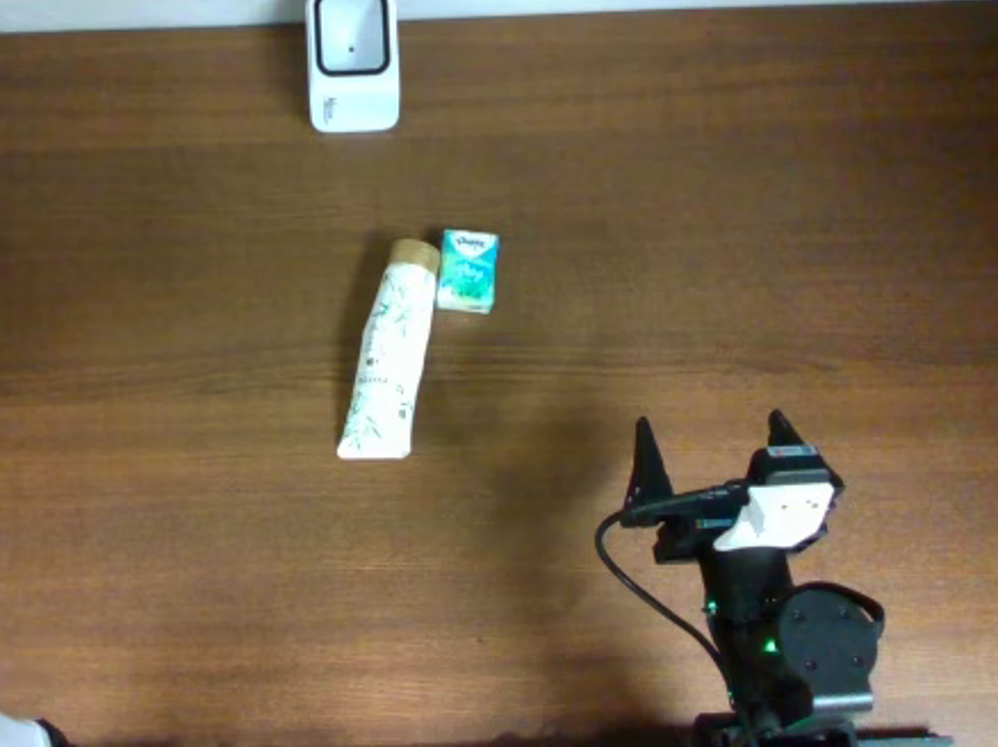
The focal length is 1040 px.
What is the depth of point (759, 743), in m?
0.651
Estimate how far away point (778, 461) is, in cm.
76.8
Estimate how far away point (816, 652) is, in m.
0.595
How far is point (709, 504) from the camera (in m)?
0.705
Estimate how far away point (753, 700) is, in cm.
66.8
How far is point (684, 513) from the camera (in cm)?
70.1
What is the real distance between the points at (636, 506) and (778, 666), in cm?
14.2
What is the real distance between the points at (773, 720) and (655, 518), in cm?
15.2
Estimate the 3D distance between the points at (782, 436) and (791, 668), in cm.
20.4
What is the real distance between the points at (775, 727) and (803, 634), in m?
0.084
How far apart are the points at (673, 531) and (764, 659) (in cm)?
10.7
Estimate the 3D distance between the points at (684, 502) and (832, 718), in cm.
15.6
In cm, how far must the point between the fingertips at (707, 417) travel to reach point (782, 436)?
5.3
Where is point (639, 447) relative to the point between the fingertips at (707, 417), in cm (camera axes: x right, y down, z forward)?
-5.3, 2.1, -0.7
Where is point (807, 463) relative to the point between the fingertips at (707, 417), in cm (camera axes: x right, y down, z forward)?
5.4, 2.8, -4.6
